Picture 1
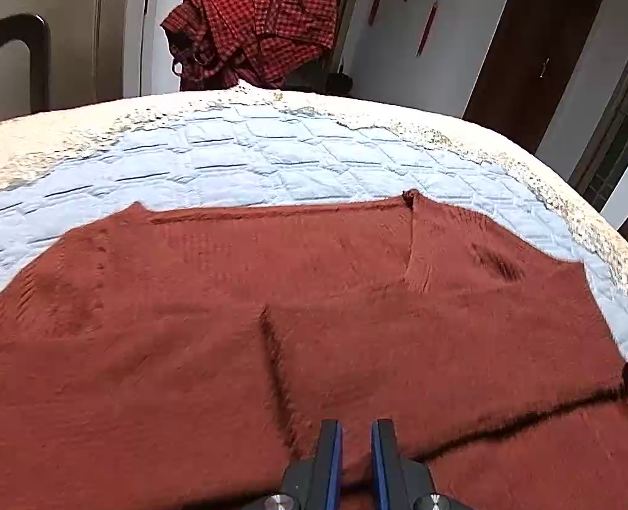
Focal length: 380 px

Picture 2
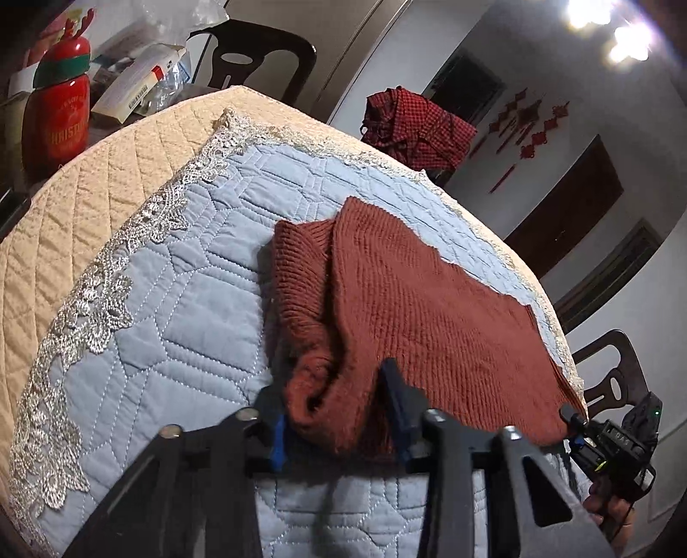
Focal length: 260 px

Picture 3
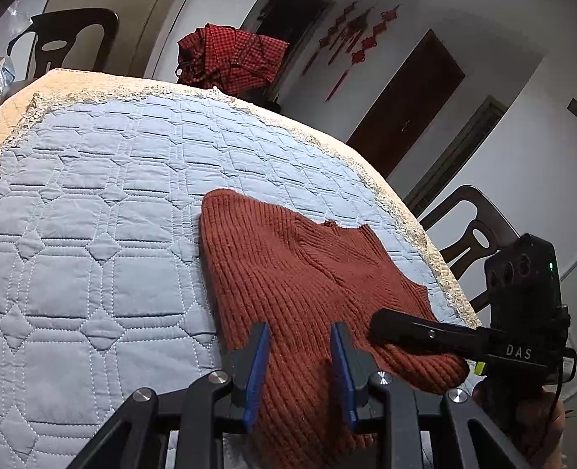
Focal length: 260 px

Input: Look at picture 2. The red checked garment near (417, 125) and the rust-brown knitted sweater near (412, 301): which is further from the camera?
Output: The red checked garment, it's more distant.
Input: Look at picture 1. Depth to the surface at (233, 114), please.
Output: Roughly 390 mm.
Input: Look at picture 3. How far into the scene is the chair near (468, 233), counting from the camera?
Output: The camera is 702 mm from the chair near (468, 233).
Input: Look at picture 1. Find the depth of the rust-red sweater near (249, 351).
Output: I'd say 152 mm.
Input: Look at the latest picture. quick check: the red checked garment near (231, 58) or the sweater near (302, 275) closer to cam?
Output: The sweater, I think.
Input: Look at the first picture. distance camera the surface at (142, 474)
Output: Around 103 mm.
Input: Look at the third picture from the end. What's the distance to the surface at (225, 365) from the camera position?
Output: Around 145 mm.
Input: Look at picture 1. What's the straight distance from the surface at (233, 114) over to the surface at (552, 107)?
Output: Roughly 2989 mm.
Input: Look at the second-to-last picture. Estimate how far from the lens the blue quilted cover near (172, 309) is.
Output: Around 108 mm.
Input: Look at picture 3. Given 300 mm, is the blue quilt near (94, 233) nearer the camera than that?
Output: Yes.
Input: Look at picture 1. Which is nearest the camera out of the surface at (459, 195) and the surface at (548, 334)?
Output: The surface at (548, 334) is closest.
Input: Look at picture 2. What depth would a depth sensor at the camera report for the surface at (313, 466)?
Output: 98 mm.
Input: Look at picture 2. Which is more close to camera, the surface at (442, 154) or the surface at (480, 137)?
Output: The surface at (442, 154), it seems.
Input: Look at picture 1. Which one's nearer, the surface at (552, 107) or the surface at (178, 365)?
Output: Looks like the surface at (178, 365).
